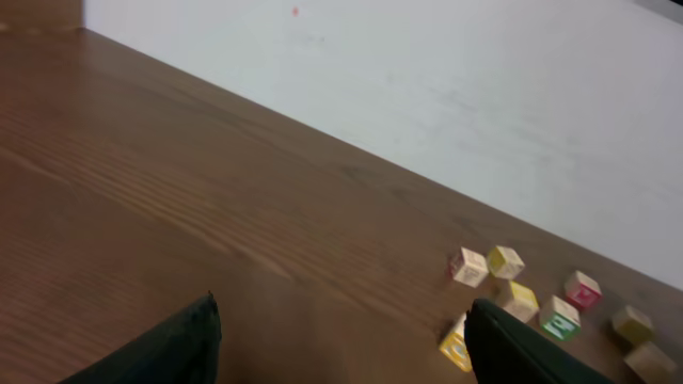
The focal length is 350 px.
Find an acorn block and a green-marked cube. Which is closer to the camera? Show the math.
Acorn block: at (506, 265), depth ≈ 43.4 cm
Green-marked cube: at (560, 323), depth ≈ 38.4 cm
Depths: 38.4 < 43.4
Closer to the camera: green-marked cube
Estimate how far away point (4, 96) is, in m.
0.385
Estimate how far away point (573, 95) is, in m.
0.523
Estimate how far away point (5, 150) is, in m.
0.321
